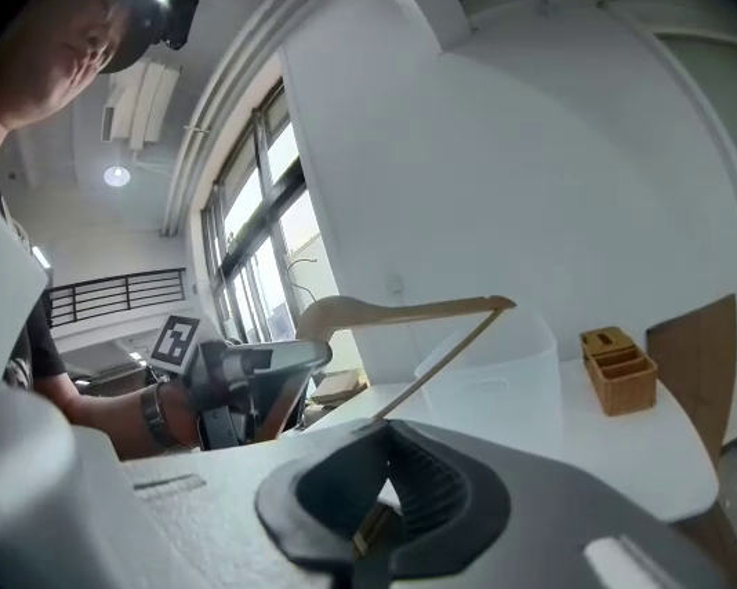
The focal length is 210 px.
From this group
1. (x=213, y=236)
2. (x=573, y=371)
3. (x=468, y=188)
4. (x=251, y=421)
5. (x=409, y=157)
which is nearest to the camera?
(x=251, y=421)

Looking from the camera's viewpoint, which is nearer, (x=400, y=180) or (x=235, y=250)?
(x=400, y=180)

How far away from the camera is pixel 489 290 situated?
81.6 centimetres

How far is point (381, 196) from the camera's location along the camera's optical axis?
108.9 cm

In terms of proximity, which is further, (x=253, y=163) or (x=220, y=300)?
(x=220, y=300)

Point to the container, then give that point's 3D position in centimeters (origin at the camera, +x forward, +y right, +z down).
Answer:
(500,378), at (26.0, 19.7, 12.4)

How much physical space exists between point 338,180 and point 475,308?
50.41 inches

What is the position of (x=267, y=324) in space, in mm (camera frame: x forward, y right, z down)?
(2590, -1329, 376)

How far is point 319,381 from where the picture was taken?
2.014 m

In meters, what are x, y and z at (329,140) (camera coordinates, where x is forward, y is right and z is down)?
(1.283, -0.285, -1.067)

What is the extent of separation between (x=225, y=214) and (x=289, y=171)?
243.2 centimetres

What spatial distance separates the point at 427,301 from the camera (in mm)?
995

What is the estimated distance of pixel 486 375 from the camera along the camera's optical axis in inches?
10.64

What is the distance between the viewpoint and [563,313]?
2.071ft

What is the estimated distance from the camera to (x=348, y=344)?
1761mm

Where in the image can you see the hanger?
(388,313)

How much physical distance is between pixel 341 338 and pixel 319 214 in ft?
3.380

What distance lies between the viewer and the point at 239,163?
3.096 m

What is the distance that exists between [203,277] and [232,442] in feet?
16.121
